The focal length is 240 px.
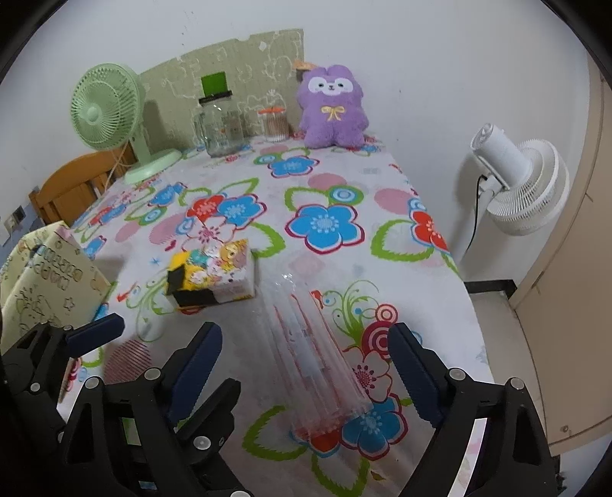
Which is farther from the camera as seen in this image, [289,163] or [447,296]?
[289,163]

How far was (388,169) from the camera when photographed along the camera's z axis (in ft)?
1.104

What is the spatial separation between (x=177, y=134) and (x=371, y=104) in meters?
0.534

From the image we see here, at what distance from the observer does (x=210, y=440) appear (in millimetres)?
69

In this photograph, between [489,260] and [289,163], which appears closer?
[289,163]

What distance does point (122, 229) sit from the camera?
11.39 inches

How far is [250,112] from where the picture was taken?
1.644 ft

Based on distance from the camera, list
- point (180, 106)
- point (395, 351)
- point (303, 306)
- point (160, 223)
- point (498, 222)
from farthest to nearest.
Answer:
point (180, 106) → point (498, 222) → point (160, 223) → point (303, 306) → point (395, 351)

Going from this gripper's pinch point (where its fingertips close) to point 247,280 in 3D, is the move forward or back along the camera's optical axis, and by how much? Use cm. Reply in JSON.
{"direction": "forward", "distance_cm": 3.7}

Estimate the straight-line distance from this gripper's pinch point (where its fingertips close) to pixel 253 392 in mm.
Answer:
56

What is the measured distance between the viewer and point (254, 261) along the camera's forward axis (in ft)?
0.679

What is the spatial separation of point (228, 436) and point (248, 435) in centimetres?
4.0

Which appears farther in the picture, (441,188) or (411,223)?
(441,188)

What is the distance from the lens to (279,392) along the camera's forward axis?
13.0 cm

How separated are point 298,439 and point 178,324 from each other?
0.417 ft

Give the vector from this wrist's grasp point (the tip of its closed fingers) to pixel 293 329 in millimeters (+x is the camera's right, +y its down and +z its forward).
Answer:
(-8, 4, 7)

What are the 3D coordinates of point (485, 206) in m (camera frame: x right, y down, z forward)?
(0.464, -0.142, 0.457)

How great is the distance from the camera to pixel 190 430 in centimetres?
6.8

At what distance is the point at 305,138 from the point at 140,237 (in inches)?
13.63

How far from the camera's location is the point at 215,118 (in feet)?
1.276

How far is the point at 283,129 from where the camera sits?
468mm

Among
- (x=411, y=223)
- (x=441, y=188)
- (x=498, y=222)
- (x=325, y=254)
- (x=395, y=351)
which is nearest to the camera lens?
(x=395, y=351)

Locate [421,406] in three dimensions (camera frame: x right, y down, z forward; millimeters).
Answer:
(44, 54, 68)

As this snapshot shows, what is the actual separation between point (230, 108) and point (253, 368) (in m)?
0.472

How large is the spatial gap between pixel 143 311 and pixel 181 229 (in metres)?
0.121

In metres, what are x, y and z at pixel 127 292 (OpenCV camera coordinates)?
(-0.186, 0.032, 0.195)

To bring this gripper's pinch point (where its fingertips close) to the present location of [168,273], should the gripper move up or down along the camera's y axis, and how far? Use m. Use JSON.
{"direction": "up", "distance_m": 0.026}
